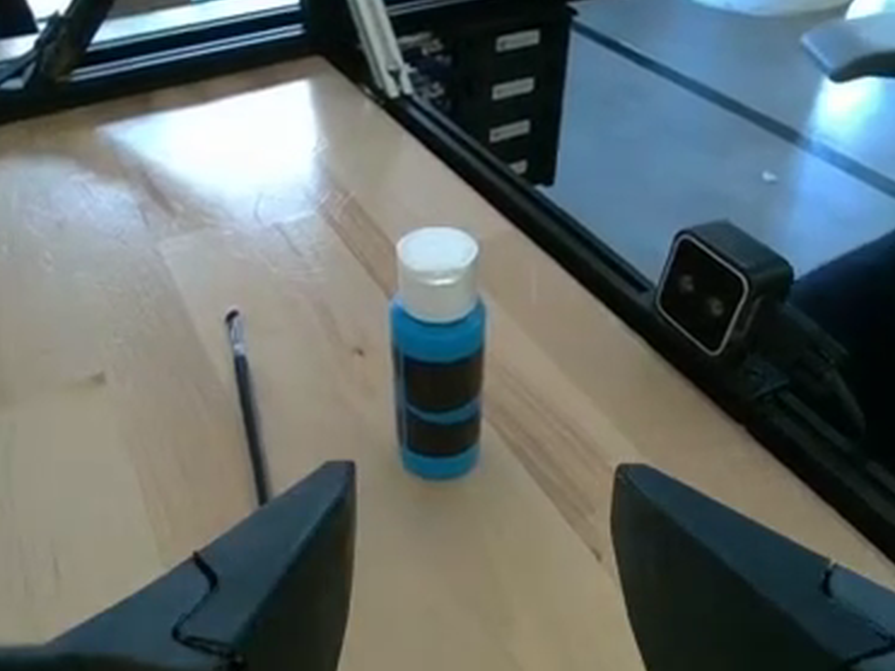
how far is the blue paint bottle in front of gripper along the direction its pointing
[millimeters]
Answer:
About 152 mm along the axis.
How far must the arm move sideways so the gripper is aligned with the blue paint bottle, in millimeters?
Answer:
For the blue paint bottle: 2 mm left.
